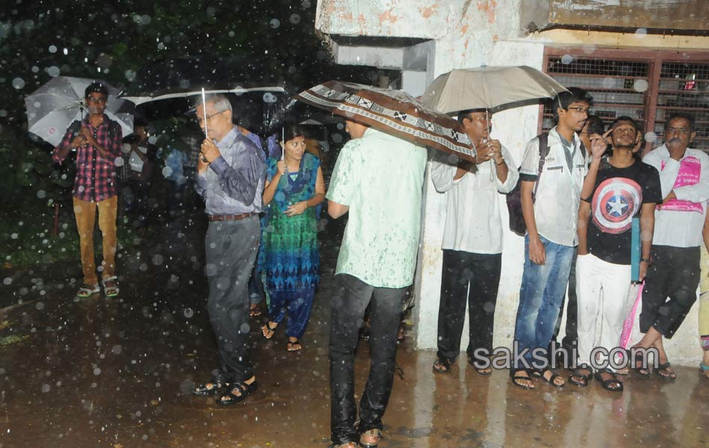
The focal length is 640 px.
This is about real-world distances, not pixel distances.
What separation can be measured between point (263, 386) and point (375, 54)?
4.93m

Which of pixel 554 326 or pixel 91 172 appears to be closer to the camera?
pixel 554 326

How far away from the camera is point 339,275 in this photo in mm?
4168

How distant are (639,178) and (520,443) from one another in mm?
2509

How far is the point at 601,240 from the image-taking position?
5.57 m

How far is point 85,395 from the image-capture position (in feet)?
16.4

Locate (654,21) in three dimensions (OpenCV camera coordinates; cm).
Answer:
(256, -173, 549)

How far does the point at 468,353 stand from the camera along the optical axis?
5.98 meters

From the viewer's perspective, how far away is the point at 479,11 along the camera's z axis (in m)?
5.94

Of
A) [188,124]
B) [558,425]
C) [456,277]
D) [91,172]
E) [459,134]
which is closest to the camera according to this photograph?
[459,134]

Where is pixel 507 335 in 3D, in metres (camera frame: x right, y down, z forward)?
(1.51, 1.10, 6.32)

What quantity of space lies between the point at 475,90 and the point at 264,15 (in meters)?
10.2

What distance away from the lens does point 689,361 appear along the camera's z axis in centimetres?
630

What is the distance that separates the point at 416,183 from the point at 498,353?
8.26ft

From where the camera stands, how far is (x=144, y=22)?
388 inches

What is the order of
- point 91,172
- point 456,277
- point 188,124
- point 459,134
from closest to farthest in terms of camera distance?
point 459,134, point 456,277, point 91,172, point 188,124

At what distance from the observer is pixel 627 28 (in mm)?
5816

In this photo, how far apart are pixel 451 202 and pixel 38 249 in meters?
7.85

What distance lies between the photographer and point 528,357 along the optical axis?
5.70 metres

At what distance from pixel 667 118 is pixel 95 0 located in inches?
356

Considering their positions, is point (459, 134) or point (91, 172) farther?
point (91, 172)

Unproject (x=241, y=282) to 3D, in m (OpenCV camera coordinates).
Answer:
(-0.87, 0.45, 4.91)

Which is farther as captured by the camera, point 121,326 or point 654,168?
point 121,326
